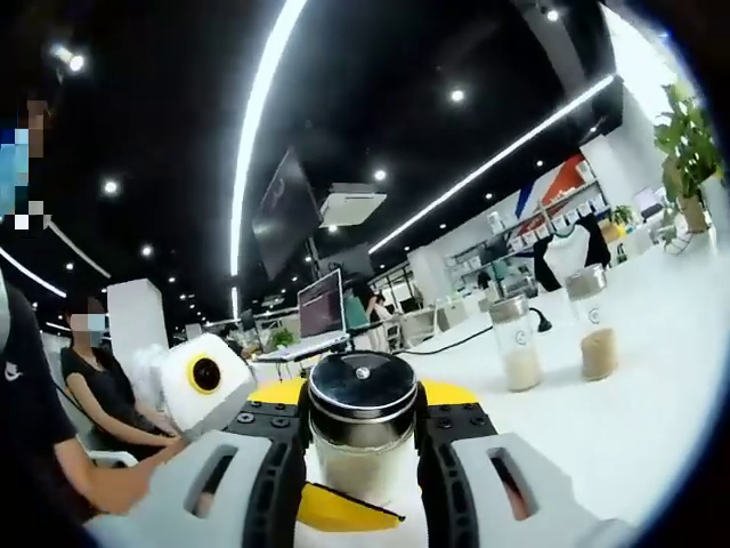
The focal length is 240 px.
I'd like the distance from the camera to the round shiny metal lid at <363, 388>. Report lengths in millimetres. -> Approx. 88 millimetres.
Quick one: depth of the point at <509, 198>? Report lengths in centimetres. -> Approx. 450.5 centimetres.
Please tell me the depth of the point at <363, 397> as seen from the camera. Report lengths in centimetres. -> Approx. 8.4 centimetres.
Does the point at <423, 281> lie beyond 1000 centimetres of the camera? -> Nope.
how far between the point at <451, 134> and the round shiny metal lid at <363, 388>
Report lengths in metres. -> Approx. 3.687 metres.
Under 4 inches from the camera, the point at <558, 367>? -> Nope.
